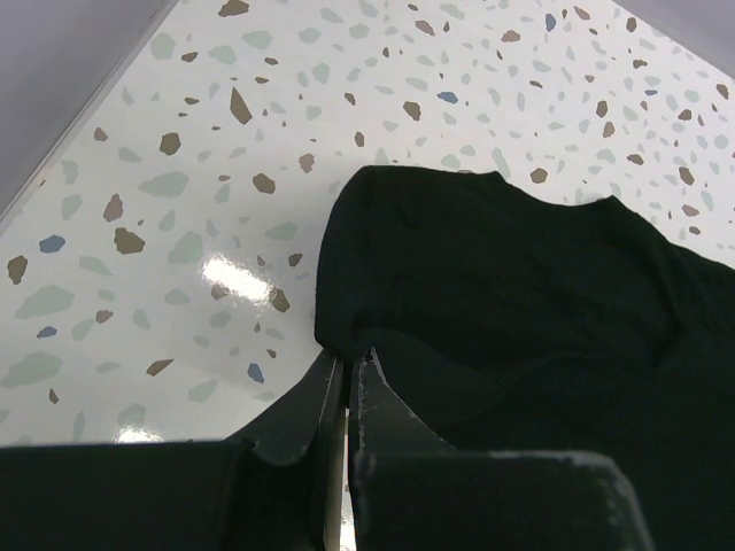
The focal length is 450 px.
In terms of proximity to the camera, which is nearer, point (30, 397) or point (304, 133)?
point (30, 397)

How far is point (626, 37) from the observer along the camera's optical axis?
0.472 meters

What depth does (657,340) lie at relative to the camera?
0.398 m

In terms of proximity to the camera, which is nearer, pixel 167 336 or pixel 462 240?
pixel 167 336

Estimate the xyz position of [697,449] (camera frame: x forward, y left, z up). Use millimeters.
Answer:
(382, -279, -147)

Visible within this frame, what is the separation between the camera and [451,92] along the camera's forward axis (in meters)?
0.406

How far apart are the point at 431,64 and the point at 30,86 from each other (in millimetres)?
313

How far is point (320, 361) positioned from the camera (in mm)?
124

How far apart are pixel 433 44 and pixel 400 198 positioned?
6.43 inches

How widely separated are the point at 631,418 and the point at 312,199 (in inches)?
12.64

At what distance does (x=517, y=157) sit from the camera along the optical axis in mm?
409

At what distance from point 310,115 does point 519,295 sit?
22.9 centimetres

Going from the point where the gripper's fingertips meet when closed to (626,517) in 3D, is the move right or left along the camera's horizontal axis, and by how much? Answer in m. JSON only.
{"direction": "right", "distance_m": 0.026}

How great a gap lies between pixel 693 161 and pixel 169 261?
51.1 cm

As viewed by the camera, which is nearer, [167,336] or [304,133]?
[167,336]

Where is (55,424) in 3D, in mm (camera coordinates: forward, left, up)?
(286, 207, -94)

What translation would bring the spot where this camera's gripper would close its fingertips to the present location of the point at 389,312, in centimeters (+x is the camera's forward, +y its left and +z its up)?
(19.3, -2.0, -0.1)

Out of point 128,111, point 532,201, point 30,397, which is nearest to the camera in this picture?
point 30,397

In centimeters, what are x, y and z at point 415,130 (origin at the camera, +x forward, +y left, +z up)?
(39.0, -3.5, 13.0)

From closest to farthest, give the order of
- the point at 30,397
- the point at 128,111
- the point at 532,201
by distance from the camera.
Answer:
the point at 30,397
the point at 128,111
the point at 532,201

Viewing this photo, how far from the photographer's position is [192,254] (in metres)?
0.326

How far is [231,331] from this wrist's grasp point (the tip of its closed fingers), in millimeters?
199

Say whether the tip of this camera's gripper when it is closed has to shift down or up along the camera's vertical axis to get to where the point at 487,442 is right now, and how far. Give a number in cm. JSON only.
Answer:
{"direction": "down", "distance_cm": 9.9}

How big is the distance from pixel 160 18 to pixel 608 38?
0.434 meters

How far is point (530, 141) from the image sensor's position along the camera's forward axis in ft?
1.366

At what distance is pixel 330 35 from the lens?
0.388 m

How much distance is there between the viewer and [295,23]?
382 millimetres
